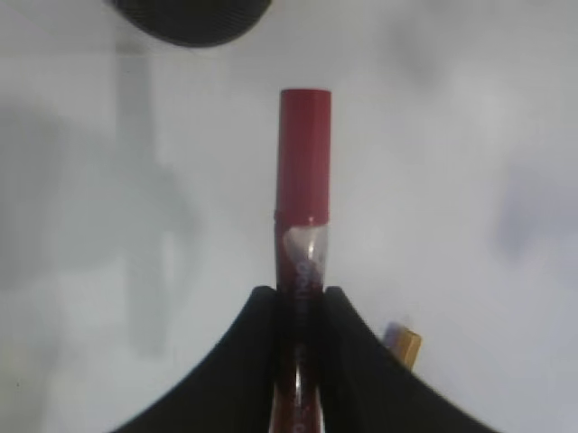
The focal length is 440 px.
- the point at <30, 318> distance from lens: 19.0 cm.
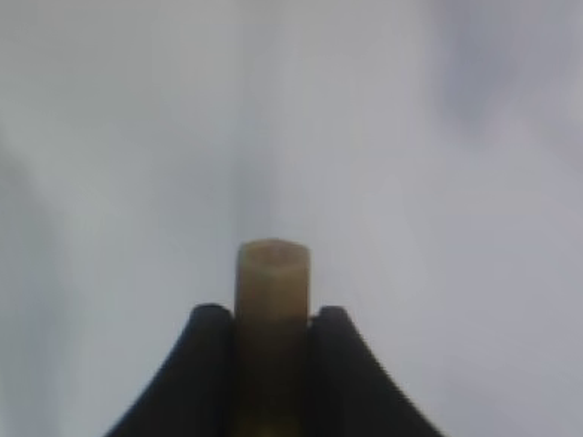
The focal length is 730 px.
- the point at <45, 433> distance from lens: 24.4 cm.
